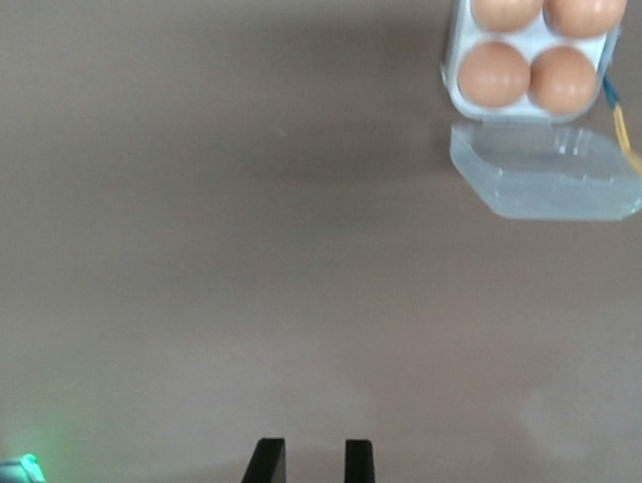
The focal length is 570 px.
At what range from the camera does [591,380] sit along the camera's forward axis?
1.886 feet

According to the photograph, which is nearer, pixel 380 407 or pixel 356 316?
pixel 356 316

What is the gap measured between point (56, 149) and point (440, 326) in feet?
1.14

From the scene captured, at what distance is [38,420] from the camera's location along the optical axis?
0.55 metres

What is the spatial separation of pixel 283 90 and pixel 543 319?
0.32 m

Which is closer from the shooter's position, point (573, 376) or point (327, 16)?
point (327, 16)

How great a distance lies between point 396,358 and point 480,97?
276mm

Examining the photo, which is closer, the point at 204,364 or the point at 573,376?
the point at 204,364

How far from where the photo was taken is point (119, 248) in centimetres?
45.1

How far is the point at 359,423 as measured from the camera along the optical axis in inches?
23.01

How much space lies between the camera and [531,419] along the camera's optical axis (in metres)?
0.60

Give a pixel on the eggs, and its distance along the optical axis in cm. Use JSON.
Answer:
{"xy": [535, 35], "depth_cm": 34.7}

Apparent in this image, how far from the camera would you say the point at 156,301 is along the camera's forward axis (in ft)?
1.58

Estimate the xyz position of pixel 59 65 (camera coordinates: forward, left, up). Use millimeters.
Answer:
(373, 167, 112)

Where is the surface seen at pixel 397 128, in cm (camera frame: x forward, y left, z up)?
(41.2, -5.6, 8.1)

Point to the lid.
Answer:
(554,172)

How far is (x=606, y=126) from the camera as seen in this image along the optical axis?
0.42 m

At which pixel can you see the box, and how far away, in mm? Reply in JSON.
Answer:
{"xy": [452, 47], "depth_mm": 371}

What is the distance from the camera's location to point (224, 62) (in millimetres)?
379

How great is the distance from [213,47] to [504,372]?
1.330ft
